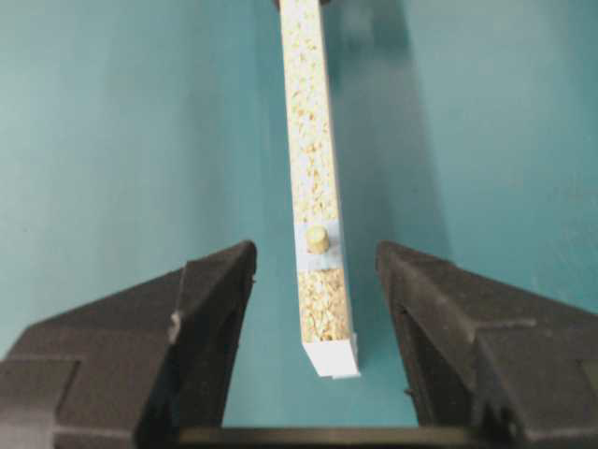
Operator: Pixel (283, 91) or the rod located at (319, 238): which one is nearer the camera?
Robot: the rod located at (319, 238)
